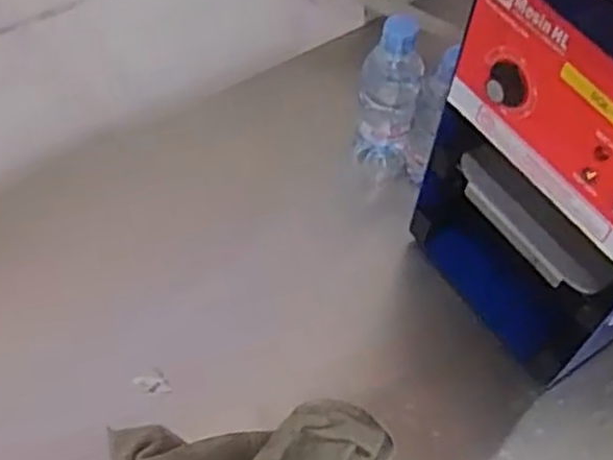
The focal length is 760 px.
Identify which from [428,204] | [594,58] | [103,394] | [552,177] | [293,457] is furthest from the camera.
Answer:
[103,394]

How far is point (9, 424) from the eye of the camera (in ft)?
2.587

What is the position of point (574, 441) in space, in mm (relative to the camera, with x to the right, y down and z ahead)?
(305, 240, 845)

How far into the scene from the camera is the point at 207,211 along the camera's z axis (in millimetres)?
857

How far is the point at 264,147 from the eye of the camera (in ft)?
2.837

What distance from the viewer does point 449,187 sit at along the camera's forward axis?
0.678 metres

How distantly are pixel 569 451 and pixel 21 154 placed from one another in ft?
2.400

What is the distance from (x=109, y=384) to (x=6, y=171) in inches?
11.81

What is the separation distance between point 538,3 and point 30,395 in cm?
62.4

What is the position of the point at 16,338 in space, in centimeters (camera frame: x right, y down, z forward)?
(-30.6, 11.5, 80.5)

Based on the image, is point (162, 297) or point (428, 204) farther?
point (162, 297)

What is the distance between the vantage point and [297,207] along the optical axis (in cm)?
85.1

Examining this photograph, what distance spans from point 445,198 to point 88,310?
15.99 inches

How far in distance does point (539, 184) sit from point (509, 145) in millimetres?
36

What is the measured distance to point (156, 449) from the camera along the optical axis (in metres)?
0.618

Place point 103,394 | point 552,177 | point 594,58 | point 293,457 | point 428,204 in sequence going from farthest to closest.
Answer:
point 103,394
point 428,204
point 293,457
point 552,177
point 594,58

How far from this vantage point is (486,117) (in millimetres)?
563

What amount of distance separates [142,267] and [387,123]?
0.310 m

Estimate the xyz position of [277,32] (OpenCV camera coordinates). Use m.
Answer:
(-0.035, -0.245, 0.954)

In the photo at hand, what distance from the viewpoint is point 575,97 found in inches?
18.98

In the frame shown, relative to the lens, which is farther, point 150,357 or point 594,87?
point 150,357

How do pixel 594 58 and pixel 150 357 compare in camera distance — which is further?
pixel 150 357

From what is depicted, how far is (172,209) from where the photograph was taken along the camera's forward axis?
85.7 cm
